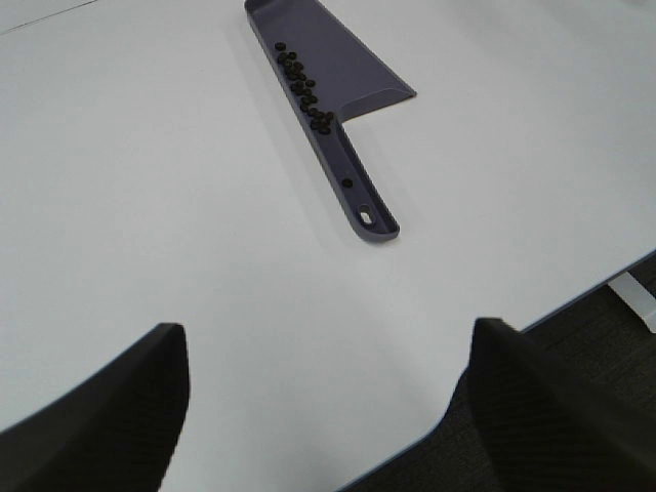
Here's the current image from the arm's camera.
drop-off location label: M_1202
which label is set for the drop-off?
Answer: M_1202
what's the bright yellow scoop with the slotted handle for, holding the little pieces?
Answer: it's dark grey-purple, not yellow, and it's holding the pieces
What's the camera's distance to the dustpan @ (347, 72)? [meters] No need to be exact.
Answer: about 0.48 m
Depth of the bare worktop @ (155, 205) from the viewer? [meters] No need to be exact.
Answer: about 0.41 m
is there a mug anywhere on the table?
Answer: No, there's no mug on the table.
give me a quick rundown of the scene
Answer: A dark grey-purple plastic scoop lies on a white table, with a bunch of small dark bean-like pieces in it. The rest of the visible tabletop is mostly clear. Two dark gripper fingers show at the bottom, and there's a dark floor past the table edge.
